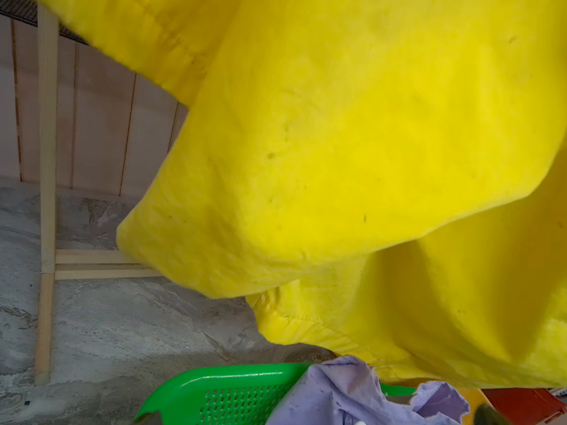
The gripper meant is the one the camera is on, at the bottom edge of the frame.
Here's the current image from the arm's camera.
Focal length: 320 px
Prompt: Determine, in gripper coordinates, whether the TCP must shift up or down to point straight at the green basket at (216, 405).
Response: down

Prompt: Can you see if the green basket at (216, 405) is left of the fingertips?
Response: yes

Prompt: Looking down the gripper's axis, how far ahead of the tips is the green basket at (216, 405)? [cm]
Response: 15.6 cm

